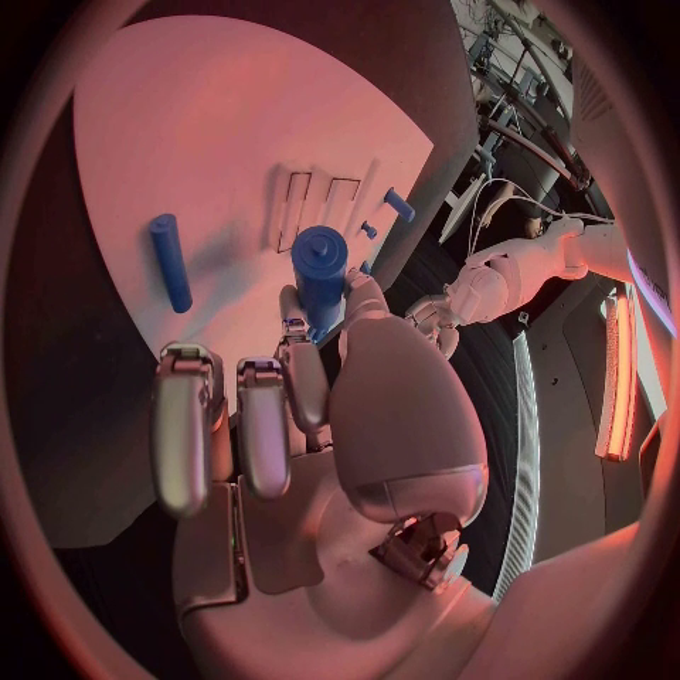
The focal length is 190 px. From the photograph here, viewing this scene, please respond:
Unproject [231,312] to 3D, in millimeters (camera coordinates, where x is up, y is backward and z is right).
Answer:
(20, -164, -98)

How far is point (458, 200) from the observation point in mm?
1214

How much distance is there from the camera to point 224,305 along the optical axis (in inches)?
5.94

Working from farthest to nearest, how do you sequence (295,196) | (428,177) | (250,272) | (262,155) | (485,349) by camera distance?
1. (485,349)
2. (428,177)
3. (250,272)
4. (295,196)
5. (262,155)

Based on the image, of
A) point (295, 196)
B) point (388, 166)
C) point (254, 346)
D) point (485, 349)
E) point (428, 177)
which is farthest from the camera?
point (485, 349)

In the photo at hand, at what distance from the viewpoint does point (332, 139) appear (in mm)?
115

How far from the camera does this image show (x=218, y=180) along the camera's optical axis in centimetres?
8.1

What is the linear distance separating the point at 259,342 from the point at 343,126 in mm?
219

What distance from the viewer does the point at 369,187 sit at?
0.190m

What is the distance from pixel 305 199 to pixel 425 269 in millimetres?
1855

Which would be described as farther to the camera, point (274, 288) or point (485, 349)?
point (485, 349)

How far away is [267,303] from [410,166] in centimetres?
25.4

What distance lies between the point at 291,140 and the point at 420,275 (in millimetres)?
1729

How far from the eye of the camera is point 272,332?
257mm

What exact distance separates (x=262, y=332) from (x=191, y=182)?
0.178 meters

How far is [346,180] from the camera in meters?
0.133

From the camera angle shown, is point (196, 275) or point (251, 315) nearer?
point (196, 275)

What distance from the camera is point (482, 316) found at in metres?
0.300

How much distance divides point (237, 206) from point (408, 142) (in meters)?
0.216

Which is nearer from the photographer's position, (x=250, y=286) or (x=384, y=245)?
(x=250, y=286)

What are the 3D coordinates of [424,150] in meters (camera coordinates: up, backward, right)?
(0.231, -0.218, 0.137)

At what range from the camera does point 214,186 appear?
8.1cm

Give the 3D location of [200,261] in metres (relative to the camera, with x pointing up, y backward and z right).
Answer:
(0.041, -0.104, -0.090)
